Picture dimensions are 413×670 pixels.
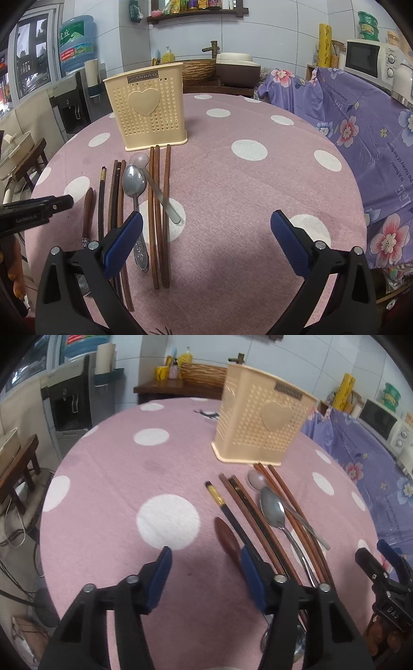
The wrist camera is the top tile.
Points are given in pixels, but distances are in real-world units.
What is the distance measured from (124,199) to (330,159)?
0.393 metres

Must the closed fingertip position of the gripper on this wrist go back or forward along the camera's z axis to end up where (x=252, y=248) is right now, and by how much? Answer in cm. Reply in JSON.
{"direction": "forward", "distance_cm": 2.1}

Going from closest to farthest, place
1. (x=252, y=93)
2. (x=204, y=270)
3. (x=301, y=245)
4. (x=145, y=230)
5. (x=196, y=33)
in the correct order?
(x=301, y=245) → (x=204, y=270) → (x=145, y=230) → (x=252, y=93) → (x=196, y=33)

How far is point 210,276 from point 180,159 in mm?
195

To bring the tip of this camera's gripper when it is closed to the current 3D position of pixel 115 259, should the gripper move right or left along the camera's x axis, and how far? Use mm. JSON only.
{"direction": "left", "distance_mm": 48}

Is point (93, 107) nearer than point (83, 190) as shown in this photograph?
No

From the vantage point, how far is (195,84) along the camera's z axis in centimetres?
79.8

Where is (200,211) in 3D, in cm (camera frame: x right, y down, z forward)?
(-0.7, 5.6, 19.0)

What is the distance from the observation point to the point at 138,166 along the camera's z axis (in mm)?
252

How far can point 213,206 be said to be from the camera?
0.196 meters

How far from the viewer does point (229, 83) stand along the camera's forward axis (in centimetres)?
73.2

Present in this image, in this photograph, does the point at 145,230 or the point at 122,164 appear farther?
the point at 122,164

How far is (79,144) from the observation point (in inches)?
13.92

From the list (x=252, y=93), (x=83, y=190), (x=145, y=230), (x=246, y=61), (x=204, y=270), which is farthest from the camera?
(x=252, y=93)

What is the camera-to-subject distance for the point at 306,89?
0.654 metres

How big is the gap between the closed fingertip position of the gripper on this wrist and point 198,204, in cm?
7.2

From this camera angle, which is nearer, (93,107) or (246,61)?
(246,61)

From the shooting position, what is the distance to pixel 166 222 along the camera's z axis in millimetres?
174

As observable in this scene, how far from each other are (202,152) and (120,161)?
0.156m

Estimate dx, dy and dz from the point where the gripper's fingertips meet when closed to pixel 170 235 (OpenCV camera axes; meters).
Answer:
(-0.042, 0.042, 0.037)

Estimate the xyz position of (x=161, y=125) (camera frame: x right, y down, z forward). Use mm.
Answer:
(-86, -78, 289)

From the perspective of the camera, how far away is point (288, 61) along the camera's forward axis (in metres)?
0.915

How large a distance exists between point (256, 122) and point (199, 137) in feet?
0.546

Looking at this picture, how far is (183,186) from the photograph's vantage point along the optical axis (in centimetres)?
22.5

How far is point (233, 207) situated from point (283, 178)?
102 mm

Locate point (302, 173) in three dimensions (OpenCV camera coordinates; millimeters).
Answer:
(164, 12, 235)

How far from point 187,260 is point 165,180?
0.122 meters
